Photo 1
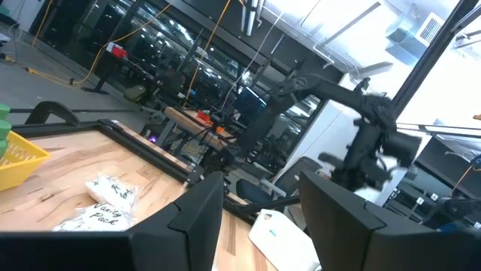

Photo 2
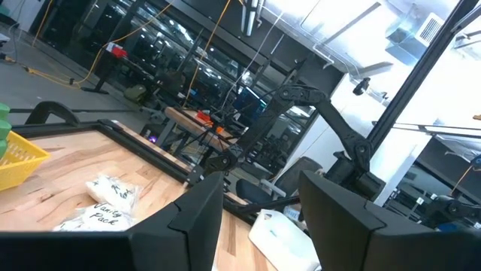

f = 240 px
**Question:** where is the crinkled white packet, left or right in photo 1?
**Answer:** left

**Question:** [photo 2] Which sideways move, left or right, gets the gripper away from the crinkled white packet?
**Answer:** right

